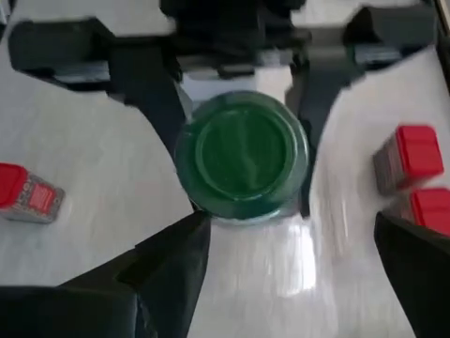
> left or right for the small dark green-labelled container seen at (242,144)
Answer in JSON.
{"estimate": "left"}
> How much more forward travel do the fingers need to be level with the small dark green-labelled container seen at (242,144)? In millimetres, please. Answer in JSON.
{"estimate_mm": 5}
